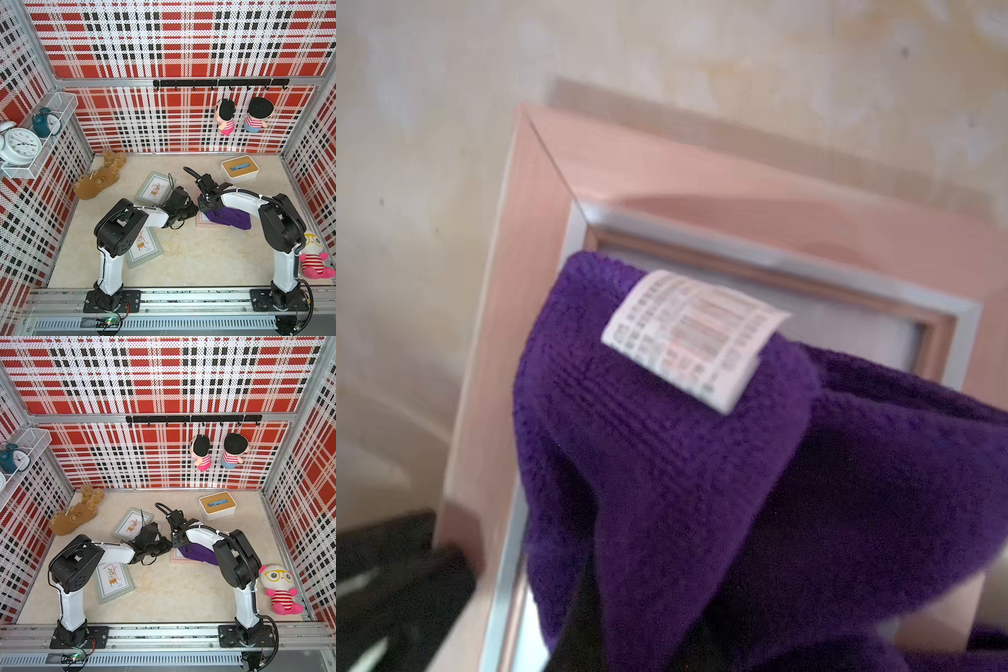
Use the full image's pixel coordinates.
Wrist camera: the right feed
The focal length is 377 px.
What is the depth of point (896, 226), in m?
0.097
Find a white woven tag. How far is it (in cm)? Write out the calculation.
Position in the image: (693, 340)
Edge pixels: (631, 290), (757, 365)
Apparent span = sqrt((757 - 631)**2 + (365 - 290)**2) = 147 px
Physical span ~ 2.6 cm
Depth = focal length * physical span / apparent span = 377 * 2.6 / 147 = 6.7 cm
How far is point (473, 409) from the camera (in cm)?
10.2
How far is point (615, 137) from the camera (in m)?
0.098
